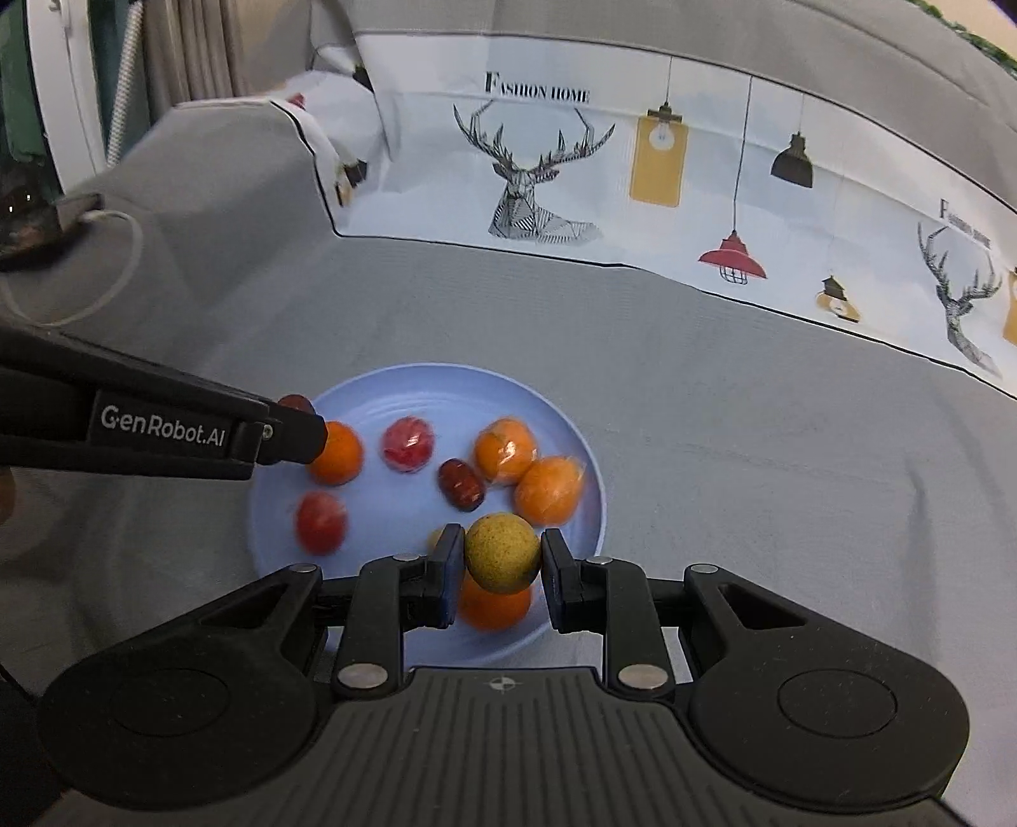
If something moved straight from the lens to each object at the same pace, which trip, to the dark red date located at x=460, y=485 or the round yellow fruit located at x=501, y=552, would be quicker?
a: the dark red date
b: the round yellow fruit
b
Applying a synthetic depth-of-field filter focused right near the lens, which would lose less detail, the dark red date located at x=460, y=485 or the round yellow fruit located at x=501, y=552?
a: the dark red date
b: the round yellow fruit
b
